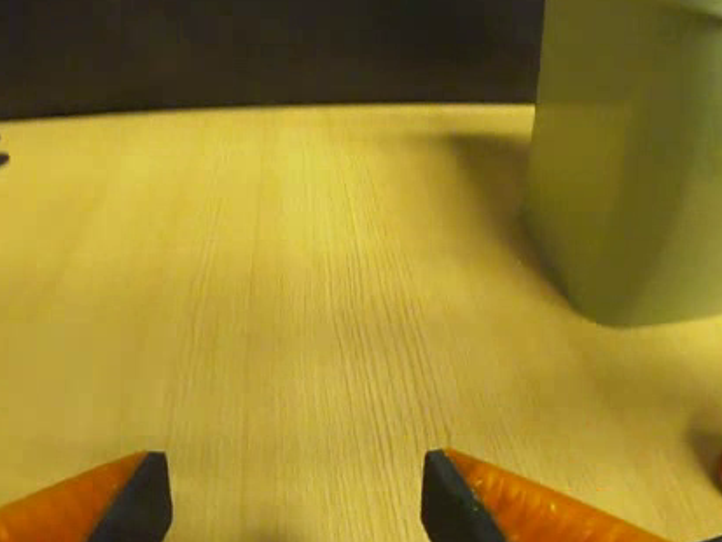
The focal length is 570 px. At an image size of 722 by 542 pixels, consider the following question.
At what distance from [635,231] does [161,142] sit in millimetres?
480

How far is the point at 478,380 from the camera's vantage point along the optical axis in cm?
32.5

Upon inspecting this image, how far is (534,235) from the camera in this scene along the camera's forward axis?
0.449 meters

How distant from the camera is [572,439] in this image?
0.288 m

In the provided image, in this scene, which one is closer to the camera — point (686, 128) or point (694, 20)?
point (694, 20)

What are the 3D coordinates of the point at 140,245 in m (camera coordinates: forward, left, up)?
(0.414, 0.172, 0.020)

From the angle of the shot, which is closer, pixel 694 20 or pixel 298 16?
pixel 694 20

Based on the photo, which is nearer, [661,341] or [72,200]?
[661,341]

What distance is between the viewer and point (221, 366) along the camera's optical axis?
0.322 meters

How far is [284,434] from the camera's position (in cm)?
28.6

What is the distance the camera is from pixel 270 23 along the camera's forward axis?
546 millimetres

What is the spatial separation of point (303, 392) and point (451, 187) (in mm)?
284

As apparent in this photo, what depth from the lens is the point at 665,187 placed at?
11.42 inches

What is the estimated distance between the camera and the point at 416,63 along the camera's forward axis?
61.3cm

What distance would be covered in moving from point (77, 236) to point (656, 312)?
0.449 m

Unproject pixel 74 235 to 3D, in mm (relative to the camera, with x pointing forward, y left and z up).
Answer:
(418, 236, 30)

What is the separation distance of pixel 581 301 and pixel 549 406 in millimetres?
102
